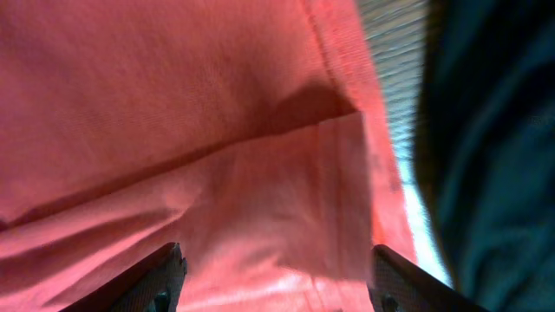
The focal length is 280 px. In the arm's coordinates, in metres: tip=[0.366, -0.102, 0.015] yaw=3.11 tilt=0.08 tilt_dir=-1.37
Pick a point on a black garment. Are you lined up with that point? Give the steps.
Black garment: at (490, 103)
Going straight down, the gripper lands at: (275, 234)
Gap right in the image ≈ 0.067 m
Gap up in the image ≈ 0.051 m
Image right, in the arm's axes = (cos(yaw), sin(yaw)) = (cos(3.11), sin(3.11)) = (-1.000, 0.032)
Image up, in the arm's axes = (-sin(yaw), cos(yaw)) = (-0.032, -1.000)
Move = gap right × image right + gap up × image up = 0.067 × (-1.000, 0.032) + 0.051 × (-0.032, -1.000) = (-0.069, -0.049) m
New position = tip + move = (0.366, -0.102) + (-0.069, -0.049) = (0.297, -0.151) m
Length of the move = √((-0.069)² + (-0.049)²) = 0.085 m
Lined up (within 0.02 m)? 0.085 ≥ 0.02, so no
